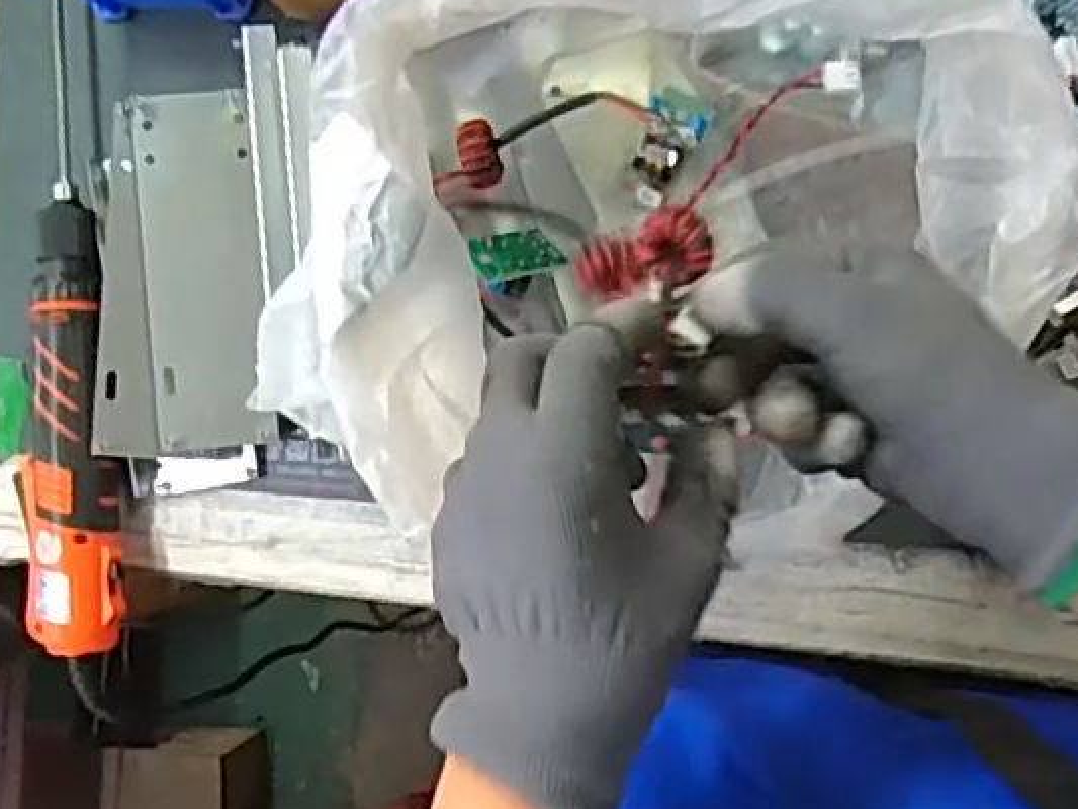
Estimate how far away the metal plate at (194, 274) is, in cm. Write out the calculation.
Endpoints: (155, 96), (185, 454)
Real size ≈ 18.5 cm
Size in pixels = √((185 − 155)² + (454 − 96)²) = 359 px
Focal length ≈ 1130 px
Distance = focal length × real size / size in pixels = 1130 × 18.5 / 359 = 58.2 cm
